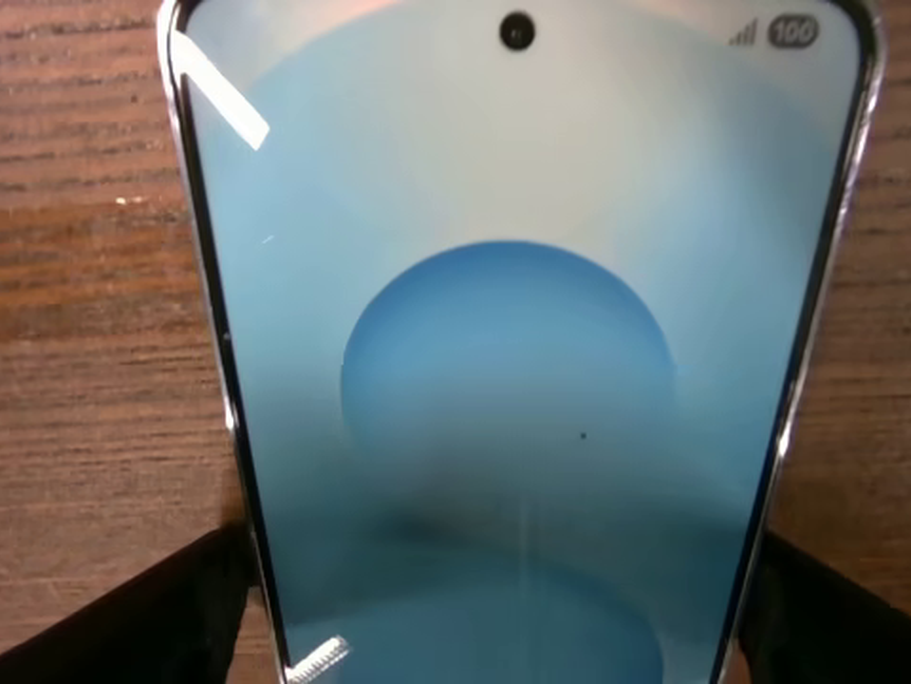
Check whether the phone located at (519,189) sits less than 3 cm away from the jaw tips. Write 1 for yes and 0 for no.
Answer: 0
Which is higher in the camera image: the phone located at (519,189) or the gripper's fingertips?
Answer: the phone located at (519,189)
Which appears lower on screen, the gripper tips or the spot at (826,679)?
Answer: the spot at (826,679)
